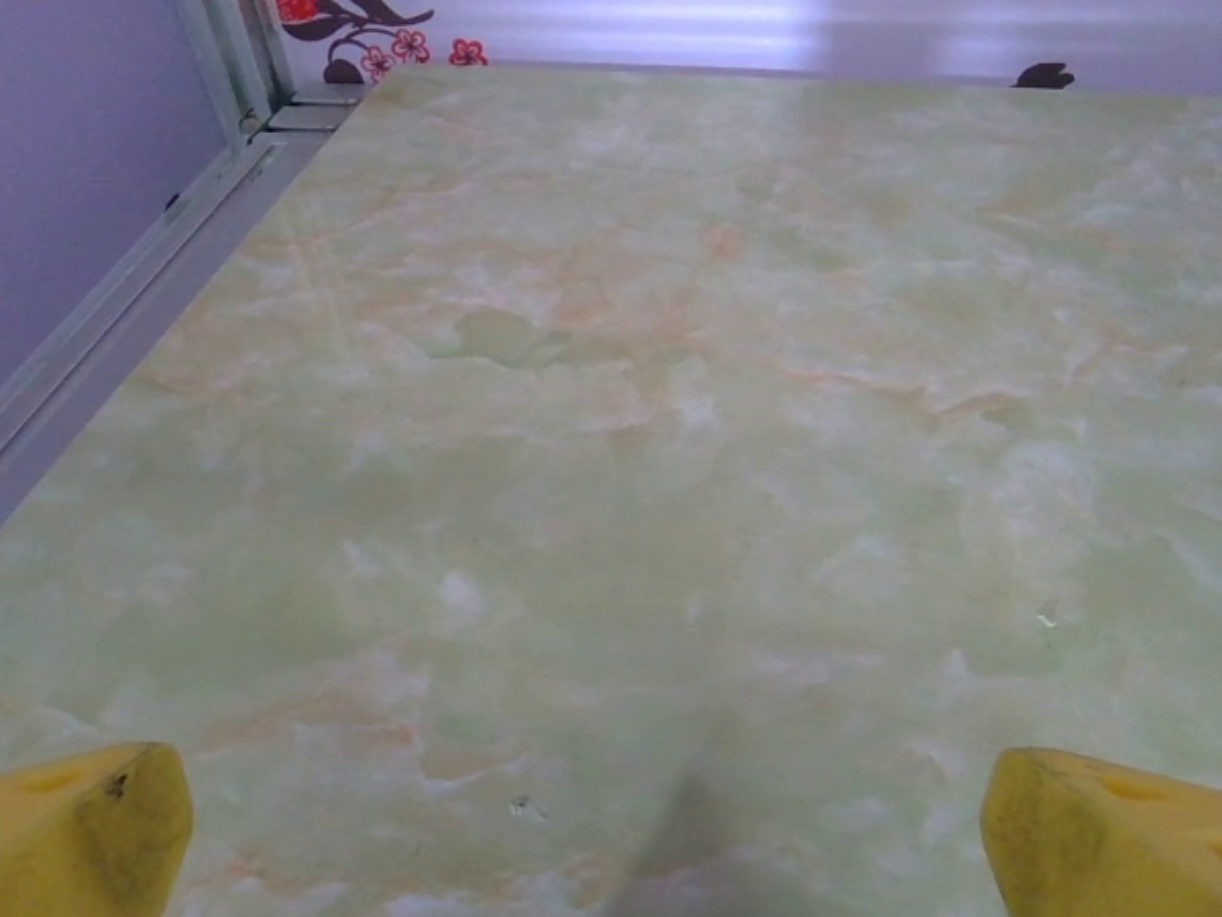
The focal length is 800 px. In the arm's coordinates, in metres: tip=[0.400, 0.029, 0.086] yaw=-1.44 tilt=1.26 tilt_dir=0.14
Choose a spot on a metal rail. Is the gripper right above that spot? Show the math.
Metal rail: pixel (106, 347)
Spot straight below the gripper: (596, 914)
Offset right in the picture ≈ -0.179 m
Offset up in the picture ≈ 0.187 m
Picture right, in the arm's axes = (cos(yaw), sin(yaw)) = (cos(-1.44), sin(-1.44)) = (0.130, -0.991)
Picture up, in the arm's axes = (-sin(yaw), cos(yaw)) = (0.991, 0.130)
Move = offset right × picture right + offset up × picture up = -0.179 × (0.130, -0.991) + 0.187 × (0.991, 0.130) = (0.162, 0.202) m
Target = tip + move = (0.400, 0.029) + (0.162, 0.202) = (0.562, 0.231) m
Length of the move = √(0.162² + 0.202²) = 0.259 m
Lined up (within 0.02 m)? 0.259 ≥ 0.02, so no
